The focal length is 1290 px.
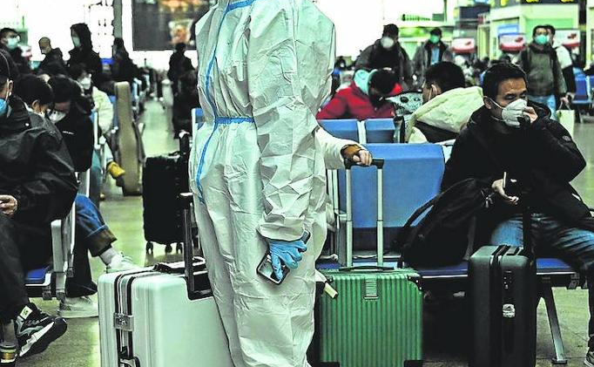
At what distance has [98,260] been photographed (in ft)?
29.5

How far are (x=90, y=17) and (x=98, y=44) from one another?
4.57ft

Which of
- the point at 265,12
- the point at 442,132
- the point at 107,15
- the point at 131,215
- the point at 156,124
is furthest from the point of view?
the point at 107,15

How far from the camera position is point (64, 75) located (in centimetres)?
1066

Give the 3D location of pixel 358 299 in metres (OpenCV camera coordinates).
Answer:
(0.25, 0.48, 5.30)

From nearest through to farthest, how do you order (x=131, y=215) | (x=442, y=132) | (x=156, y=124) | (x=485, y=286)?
(x=485, y=286), (x=442, y=132), (x=131, y=215), (x=156, y=124)

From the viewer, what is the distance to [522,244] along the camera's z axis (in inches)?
228

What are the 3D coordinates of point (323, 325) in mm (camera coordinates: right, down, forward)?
(109, 583, 5292)

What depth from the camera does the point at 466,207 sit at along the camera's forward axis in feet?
18.7

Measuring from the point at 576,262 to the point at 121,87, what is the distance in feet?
26.9

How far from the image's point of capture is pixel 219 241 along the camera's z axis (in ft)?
11.6

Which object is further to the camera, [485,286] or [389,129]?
[389,129]

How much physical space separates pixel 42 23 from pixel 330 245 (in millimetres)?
56599

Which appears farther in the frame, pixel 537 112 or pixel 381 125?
pixel 381 125

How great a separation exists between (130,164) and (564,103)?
1034 centimetres

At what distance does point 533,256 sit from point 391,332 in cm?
66

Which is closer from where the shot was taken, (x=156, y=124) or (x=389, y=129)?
(x=389, y=129)

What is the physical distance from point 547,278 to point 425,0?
5717 cm

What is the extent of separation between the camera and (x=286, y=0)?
354 centimetres

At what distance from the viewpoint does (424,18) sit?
59.8 metres

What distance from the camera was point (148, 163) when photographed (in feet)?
28.3

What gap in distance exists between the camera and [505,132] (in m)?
5.81

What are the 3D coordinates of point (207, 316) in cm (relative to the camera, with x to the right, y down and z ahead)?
(-26, 39, 378)
